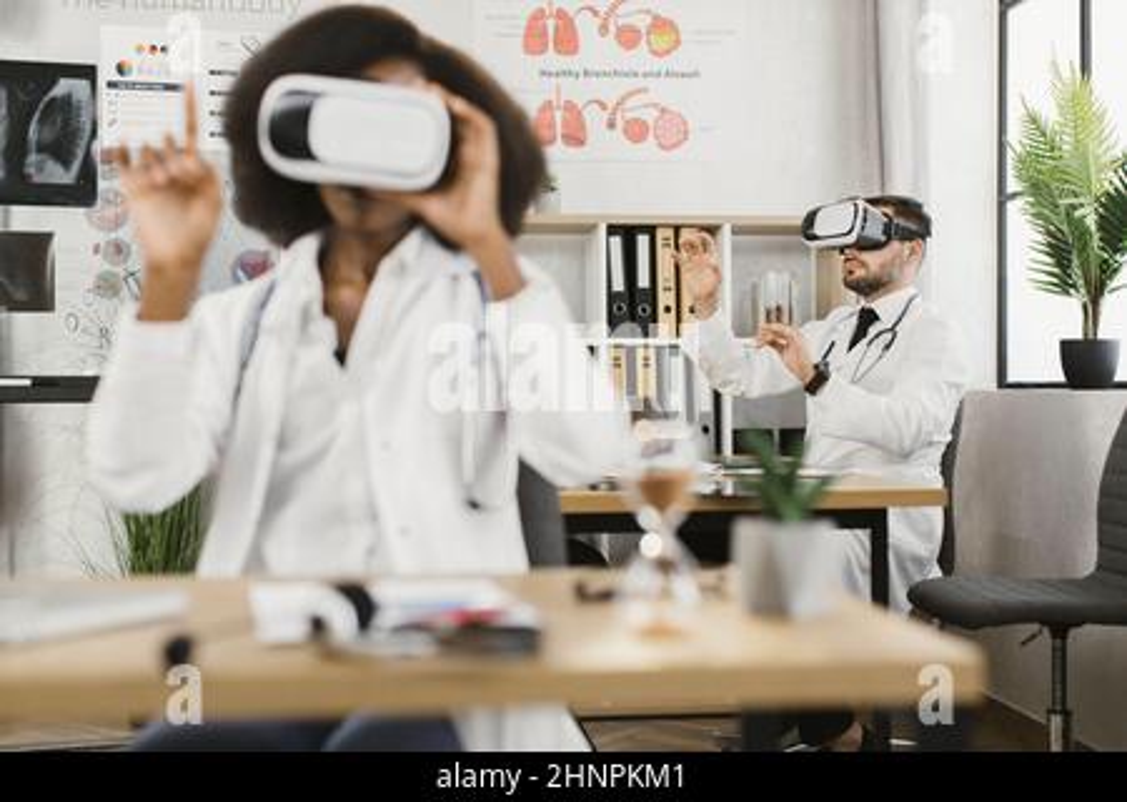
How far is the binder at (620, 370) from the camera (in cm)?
308.9
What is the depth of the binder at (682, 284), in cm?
375.2
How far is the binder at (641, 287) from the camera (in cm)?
377.7
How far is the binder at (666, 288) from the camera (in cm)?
377.5
